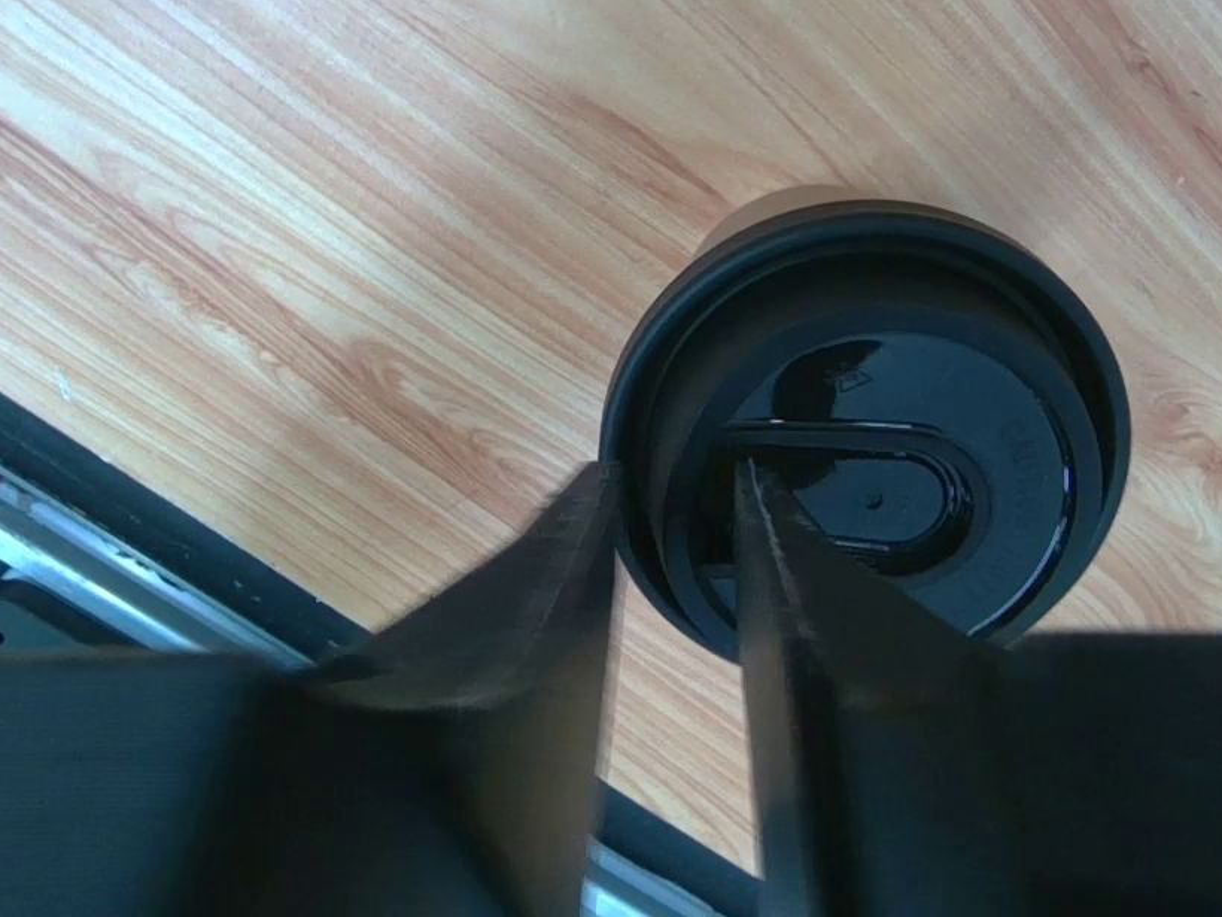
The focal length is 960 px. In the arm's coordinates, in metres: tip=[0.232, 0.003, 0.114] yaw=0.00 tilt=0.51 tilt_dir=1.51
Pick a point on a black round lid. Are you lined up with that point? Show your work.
Black round lid: at (902, 404)
Spot straight below the gripper: (675, 487)
Gap right in the picture ≈ 0.034 m
Gap up in the picture ≈ 0.014 m
Picture right, in the arm's axes = (cos(yaw), sin(yaw)) = (cos(0.00), sin(0.00)) = (1.000, 0.000)
Picture up, in the arm's axes = (-sin(yaw), cos(yaw)) = (0.000, 1.000)
Move = gap right × picture right + gap up × picture up = 0.034 × (1.000, 0.000) + 0.014 × (0.000, 1.000) = (0.034, 0.014) m
Goal = tip + move = (0.232, 0.003) + (0.034, 0.014) = (0.266, 0.017) m
Length of the move = √(0.034² + 0.014²) = 0.037 m
Lined up (within 0.02 m)? 0.037 ≥ 0.02, so no
